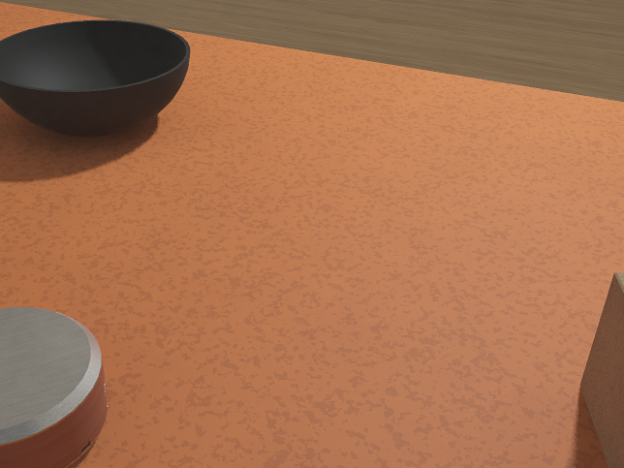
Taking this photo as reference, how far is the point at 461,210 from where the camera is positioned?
0.516m

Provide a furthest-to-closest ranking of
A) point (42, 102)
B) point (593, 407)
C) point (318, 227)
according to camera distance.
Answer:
point (42, 102)
point (318, 227)
point (593, 407)

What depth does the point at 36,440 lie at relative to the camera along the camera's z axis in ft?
0.999

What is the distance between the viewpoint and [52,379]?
0.322m

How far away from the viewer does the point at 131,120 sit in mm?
561

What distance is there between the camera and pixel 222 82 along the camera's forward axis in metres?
0.683

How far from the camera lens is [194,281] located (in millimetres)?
441

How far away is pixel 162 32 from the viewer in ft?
2.079

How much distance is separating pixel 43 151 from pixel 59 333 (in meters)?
0.256

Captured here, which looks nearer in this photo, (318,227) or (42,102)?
(318,227)

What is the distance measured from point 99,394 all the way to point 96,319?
8.3 cm

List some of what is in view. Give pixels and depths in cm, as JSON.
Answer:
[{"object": "bowl", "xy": [88, 68], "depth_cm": 64.9}, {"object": "can", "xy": [2, 400], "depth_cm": 31.1}]

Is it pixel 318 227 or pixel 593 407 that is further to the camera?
pixel 318 227

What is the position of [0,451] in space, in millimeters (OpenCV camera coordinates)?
(-119, 83, 299)

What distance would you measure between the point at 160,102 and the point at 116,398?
0.267 m

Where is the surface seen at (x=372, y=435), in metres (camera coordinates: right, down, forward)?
(0.027, 0.089, 0.350)

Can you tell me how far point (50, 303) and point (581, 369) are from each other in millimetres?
276

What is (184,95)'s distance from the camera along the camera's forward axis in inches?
25.88
